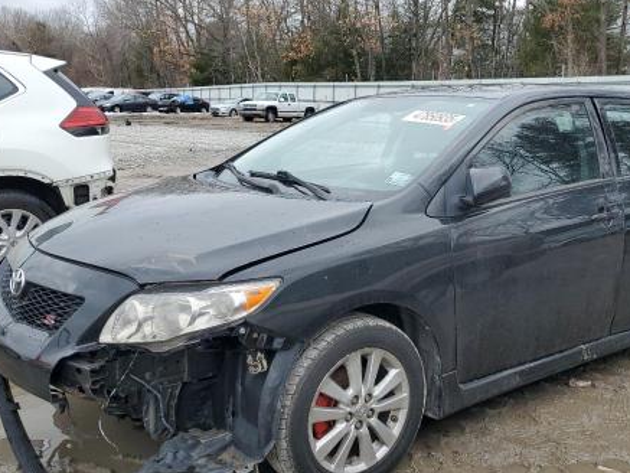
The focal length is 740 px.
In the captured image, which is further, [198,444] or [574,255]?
[574,255]

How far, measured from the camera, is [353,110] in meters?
4.33

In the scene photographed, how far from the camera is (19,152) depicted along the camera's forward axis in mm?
5970

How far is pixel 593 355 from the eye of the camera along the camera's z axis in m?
3.84

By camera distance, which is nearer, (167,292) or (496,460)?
(167,292)

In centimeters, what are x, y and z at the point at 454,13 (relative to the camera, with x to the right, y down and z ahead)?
(855, -1358, 4571)

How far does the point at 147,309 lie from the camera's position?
2.64m

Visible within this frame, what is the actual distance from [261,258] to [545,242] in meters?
1.48

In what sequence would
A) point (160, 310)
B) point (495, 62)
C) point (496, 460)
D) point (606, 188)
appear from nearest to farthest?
point (160, 310) < point (496, 460) < point (606, 188) < point (495, 62)

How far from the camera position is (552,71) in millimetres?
41845

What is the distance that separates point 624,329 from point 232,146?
17689 mm

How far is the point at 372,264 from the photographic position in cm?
294

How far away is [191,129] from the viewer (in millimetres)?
30405

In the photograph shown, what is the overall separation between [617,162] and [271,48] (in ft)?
187

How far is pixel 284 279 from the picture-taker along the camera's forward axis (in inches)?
108

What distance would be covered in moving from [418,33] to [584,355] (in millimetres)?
47683

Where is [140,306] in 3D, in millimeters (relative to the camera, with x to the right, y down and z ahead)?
(-613, 247, 2645)

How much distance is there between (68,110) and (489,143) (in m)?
4.08

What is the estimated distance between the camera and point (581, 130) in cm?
390

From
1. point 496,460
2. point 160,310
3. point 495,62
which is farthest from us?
point 495,62

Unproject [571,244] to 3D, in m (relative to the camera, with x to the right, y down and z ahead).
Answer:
(1.26, 0.04, 3.59)

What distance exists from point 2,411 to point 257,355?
123 centimetres

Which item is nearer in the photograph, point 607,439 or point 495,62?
point 607,439
